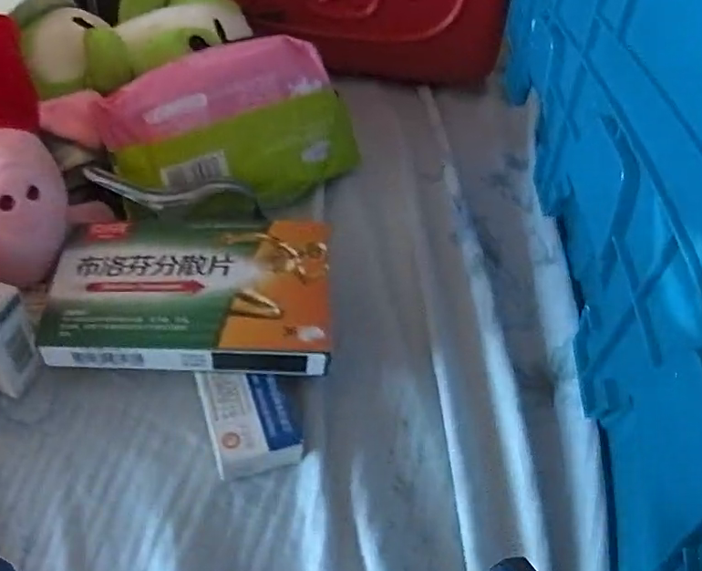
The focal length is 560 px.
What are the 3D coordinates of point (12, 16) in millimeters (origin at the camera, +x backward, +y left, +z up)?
(-316, 226, 207)

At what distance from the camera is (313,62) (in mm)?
350

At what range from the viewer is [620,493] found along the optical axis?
0.26 metres

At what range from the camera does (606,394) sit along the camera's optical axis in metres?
0.27

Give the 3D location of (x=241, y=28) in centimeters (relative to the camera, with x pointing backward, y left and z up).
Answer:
(-38.2, 7.3, 19.4)

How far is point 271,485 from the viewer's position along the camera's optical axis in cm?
25.6

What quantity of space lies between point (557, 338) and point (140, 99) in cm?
29.3

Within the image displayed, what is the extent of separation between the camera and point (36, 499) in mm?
229

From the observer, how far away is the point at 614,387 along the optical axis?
0.27 m

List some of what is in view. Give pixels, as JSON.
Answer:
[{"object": "green medicine box", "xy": [191, 304]}, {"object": "small white-blue box", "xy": [255, 422]}, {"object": "pink-green pack", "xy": [237, 121]}]

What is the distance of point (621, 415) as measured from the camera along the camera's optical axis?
0.26m

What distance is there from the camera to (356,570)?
0.772 ft

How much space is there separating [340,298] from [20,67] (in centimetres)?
24.9
